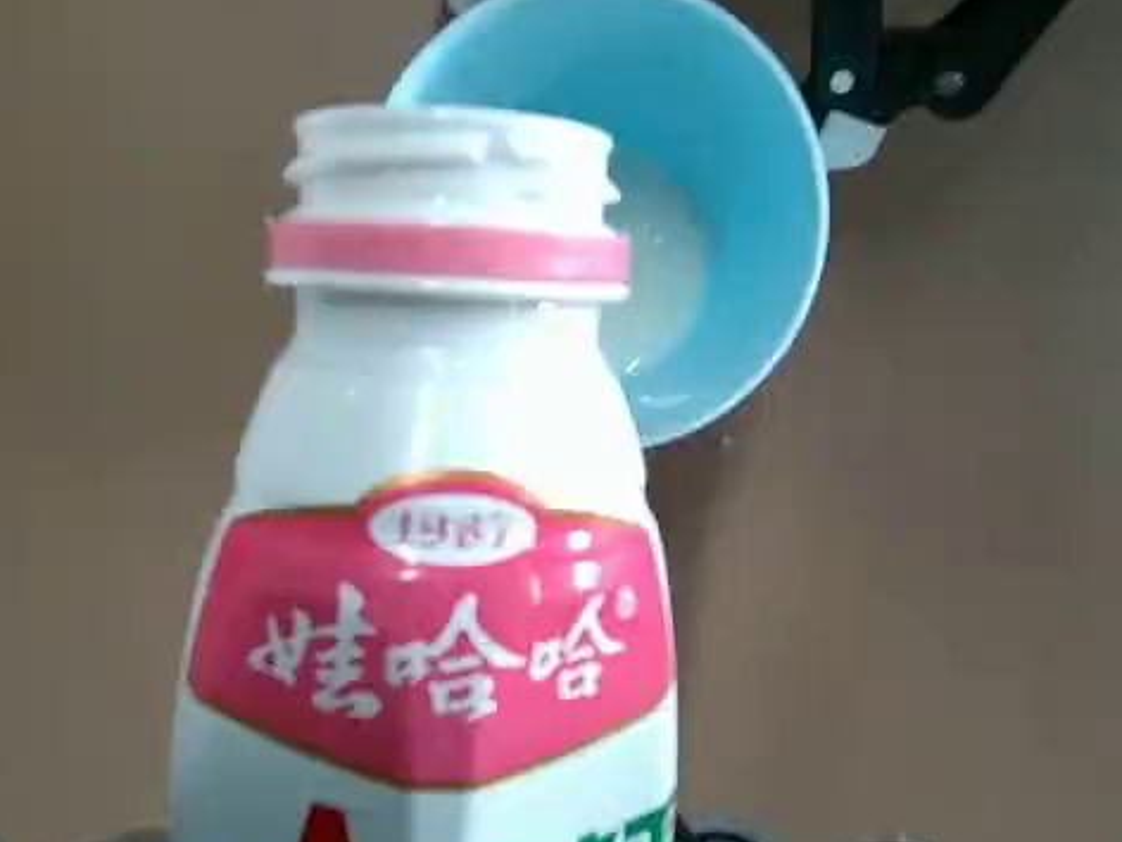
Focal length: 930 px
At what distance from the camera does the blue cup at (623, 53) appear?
6.4 in
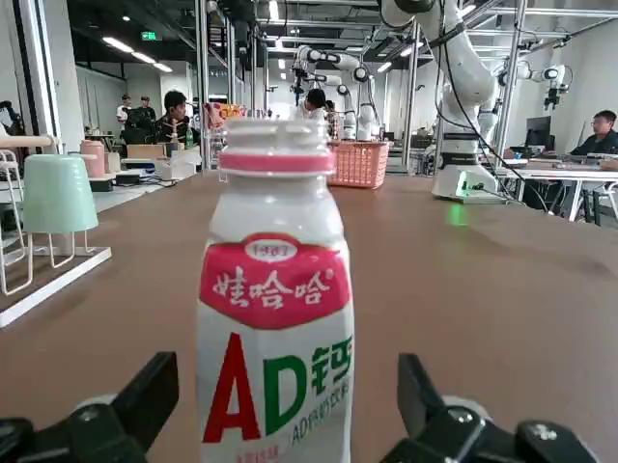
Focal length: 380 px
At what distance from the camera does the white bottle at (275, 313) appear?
4.6 in
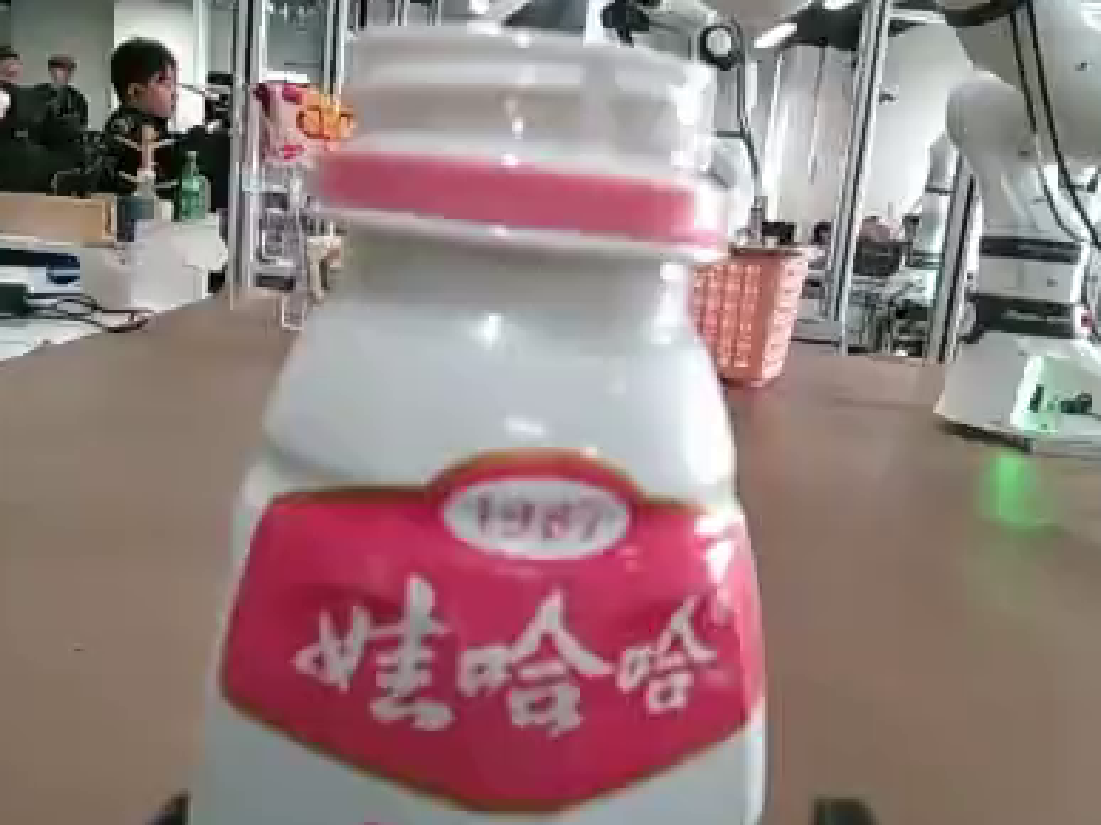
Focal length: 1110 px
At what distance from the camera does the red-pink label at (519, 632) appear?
3.6 in
